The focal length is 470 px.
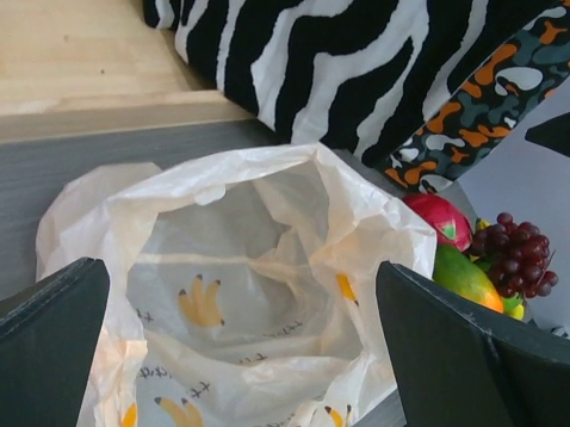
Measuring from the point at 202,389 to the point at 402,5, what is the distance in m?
0.42

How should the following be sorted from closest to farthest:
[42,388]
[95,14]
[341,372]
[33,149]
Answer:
[42,388] < [341,372] < [33,149] < [95,14]

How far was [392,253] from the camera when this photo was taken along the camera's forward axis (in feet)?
1.41

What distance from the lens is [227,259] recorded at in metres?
0.55

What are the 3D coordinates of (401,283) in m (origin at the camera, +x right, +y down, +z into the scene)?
(0.031, 0.019, 0.128)

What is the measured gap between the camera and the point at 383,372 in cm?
40.5

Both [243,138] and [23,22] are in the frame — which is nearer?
[23,22]

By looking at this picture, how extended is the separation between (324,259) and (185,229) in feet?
0.55

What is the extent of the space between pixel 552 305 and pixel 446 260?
1.315ft

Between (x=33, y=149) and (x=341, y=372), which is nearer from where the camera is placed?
(x=341, y=372)

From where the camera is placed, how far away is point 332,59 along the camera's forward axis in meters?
0.55

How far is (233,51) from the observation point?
595 mm

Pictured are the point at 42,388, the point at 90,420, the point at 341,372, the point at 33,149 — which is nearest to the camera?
the point at 42,388

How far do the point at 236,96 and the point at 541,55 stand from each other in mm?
389

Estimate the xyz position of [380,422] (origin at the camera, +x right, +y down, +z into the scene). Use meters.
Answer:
(0.118, 0.258, 0.585)

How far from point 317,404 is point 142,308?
21.9 centimetres

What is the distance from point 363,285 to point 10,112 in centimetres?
38.2

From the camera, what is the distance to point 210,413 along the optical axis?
37.8 cm

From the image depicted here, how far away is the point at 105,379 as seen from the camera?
0.735 feet

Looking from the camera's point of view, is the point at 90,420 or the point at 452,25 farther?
the point at 452,25

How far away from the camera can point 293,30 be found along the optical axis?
561mm

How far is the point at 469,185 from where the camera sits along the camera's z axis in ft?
3.13

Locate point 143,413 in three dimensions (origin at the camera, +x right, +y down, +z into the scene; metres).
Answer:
(-0.106, 0.150, 0.344)
